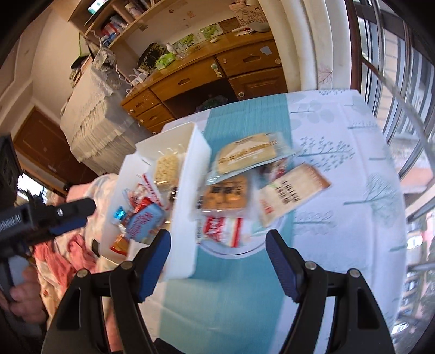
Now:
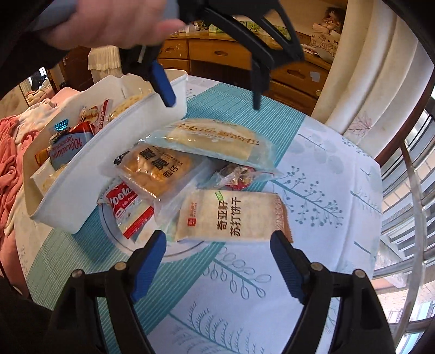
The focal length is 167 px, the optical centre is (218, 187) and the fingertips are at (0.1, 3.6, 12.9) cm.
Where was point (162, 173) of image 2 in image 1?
[234, 194]
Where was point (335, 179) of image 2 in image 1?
[332, 126]
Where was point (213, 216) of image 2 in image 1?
[278, 199]
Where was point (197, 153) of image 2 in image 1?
[246, 170]
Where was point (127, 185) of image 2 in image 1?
[214, 216]
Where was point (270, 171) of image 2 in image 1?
[293, 153]
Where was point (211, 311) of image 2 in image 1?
[311, 254]
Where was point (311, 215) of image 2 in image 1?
[331, 161]
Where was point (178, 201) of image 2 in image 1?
[253, 204]
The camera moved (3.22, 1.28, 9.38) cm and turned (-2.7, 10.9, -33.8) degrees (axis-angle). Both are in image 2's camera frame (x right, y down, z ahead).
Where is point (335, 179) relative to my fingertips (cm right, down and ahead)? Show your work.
Match in image 1: (332, 126)
Lens distortion: too large to triangulate
Estimated depth ~ 22.2 cm
Right of the camera ~ 19.0 cm
Down from the camera ~ -1.3 cm
Offset = (right, down, depth) - fingertips = (19.0, -1.3, 22.2) - (0.1, 3.6, 12.9) = (18.9, -4.9, 9.3) cm
Would closing now pinch that exact spot? no
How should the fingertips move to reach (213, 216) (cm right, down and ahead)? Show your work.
Match in image 1: (278, 199)
Lens distortion: too large to triangulate
Estimated depth ~ 17.8 cm
Right of the camera = (x - centre x) * depth / focal length = (213 - 218) * 17.8 / 167 = -0.5 cm
Down from the camera = (y - centre y) * depth / focal length = (216 - 187) * 17.8 / 167 = 3.1 cm
Offset = (right, down, depth) - fingertips = (-0.5, 3.1, 17.8) - (0.1, 3.6, 12.9) = (-0.6, -0.5, 4.9) cm
Would closing now pinch that exact spot? no
